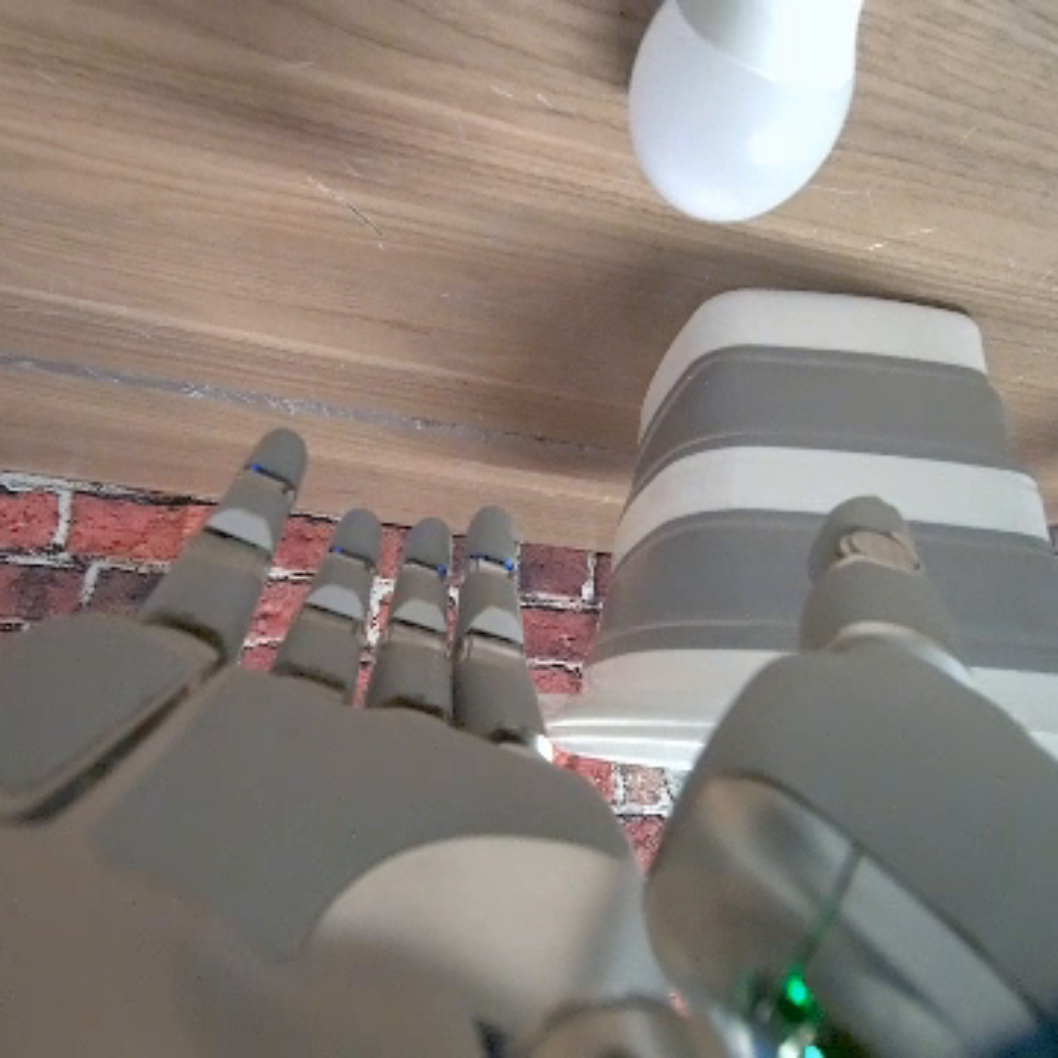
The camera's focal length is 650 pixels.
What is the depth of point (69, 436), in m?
0.549
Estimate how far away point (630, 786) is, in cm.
72.6
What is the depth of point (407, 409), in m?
0.454
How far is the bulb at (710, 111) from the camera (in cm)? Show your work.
True size ≈ 5.6 cm
Edges: (630, 111), (847, 111)
Apparent size = 847 − 630 = 217 px
Depth = focal length × true size ÷ apparent size = 650 × 5.6 ÷ 217 = 16.8 cm
